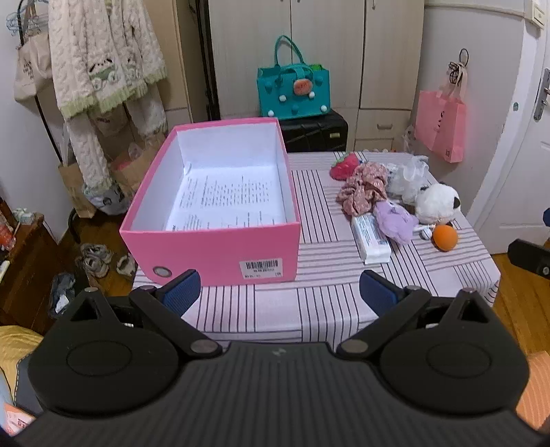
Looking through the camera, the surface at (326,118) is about 104.9 cm away.
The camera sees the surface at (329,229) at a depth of 40.5 cm.
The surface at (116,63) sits 69.1 cm from the camera.
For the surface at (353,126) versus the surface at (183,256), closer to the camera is the surface at (183,256).
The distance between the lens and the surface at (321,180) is 50.3 cm.
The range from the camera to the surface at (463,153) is 87.1 cm.
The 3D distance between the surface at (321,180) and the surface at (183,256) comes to 31.9 cm.
